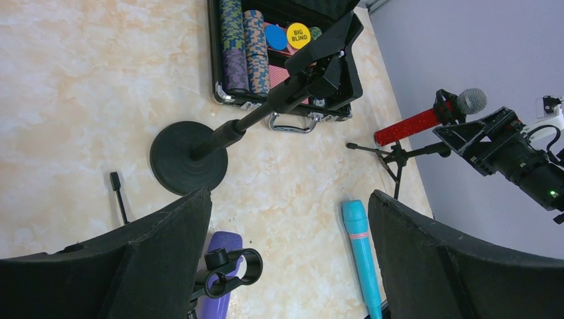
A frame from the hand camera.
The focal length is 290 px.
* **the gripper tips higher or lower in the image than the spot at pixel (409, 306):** higher
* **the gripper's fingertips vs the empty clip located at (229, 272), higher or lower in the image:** higher
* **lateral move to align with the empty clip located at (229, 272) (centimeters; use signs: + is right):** -4.3
